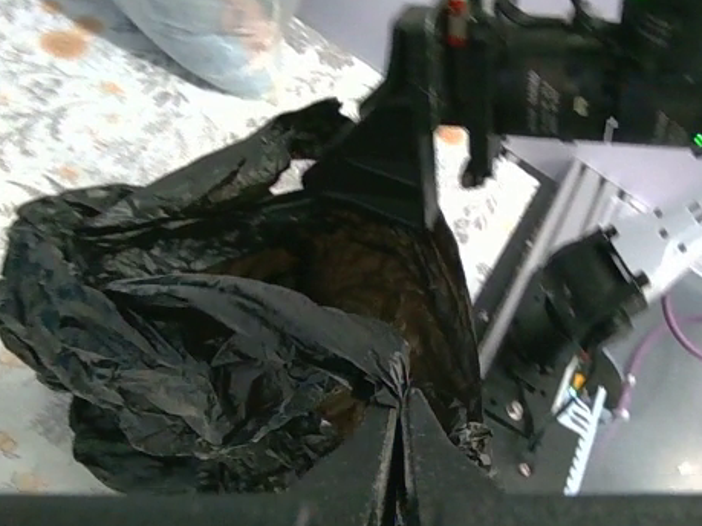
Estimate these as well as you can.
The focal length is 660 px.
**Give me the range from the camera to the point at (427, 216). Roughly is fine.**
320 mm, roughly.

**Estimate the distance that separates the point at (110, 45) and the point at (597, 159). Roughly is fine.**
578 mm

**I want to know how far the point at (597, 159) is from the camera. Roughly is fine.**
Close to 833 mm.

**Measure the point at (560, 425) to the point at (427, 216), straight line. Roughly is fine.**
About 351 mm apart.

